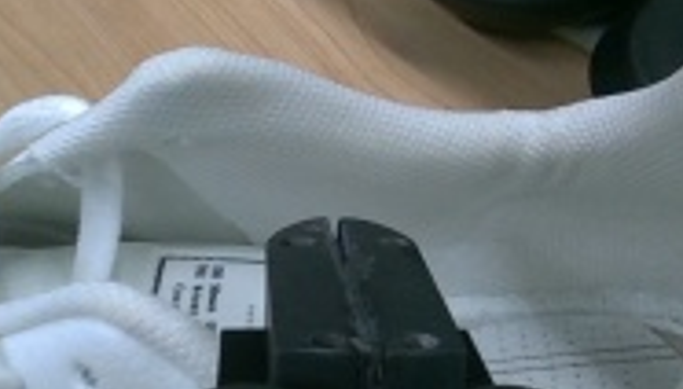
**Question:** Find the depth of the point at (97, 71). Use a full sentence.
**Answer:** The point at (97, 71) lies at roughly 0.30 m from the camera.

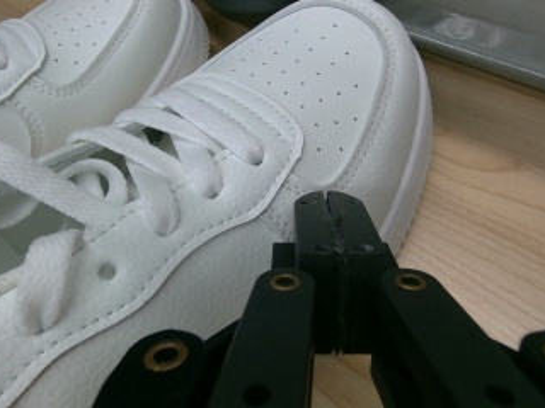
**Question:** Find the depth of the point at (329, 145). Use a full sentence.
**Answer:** The point at (329, 145) lies at roughly 0.12 m from the camera.

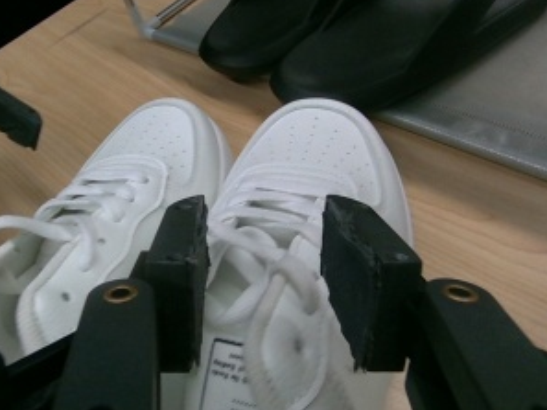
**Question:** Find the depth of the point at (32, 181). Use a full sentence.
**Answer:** The point at (32, 181) lies at roughly 0.32 m from the camera.

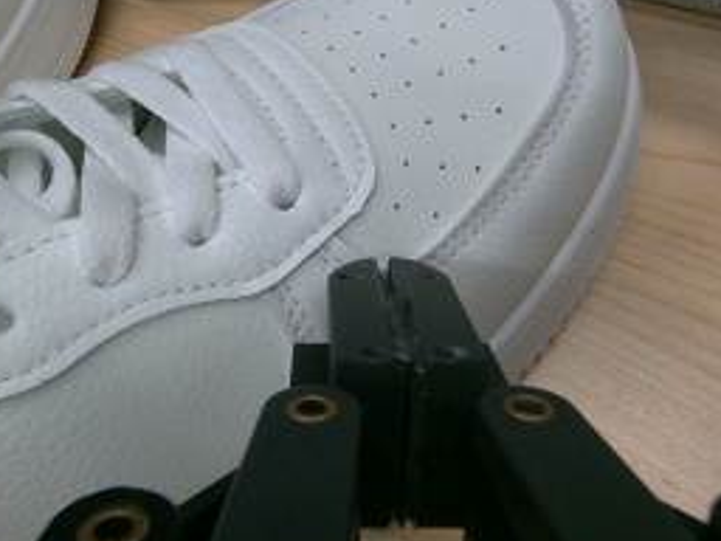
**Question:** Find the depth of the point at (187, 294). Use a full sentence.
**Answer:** The point at (187, 294) lies at roughly 0.10 m from the camera.

